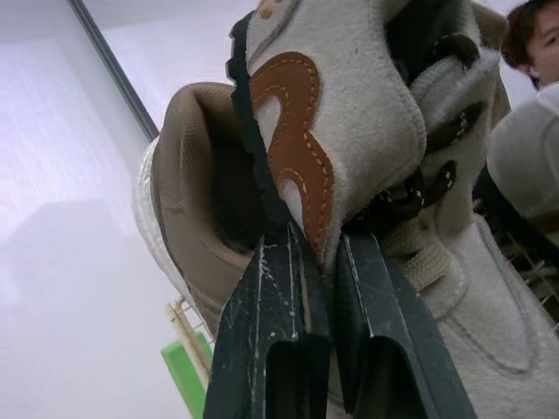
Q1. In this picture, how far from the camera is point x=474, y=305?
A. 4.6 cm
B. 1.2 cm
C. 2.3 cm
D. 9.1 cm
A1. D.

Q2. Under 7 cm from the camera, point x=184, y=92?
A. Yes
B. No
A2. B.

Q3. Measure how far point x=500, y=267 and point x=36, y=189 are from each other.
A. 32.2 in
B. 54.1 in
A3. A.

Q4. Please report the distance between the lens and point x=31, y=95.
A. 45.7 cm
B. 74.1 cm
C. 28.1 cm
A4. B.

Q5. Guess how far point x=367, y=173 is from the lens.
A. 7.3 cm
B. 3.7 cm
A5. A.

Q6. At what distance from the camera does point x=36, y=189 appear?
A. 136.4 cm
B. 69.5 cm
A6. B.

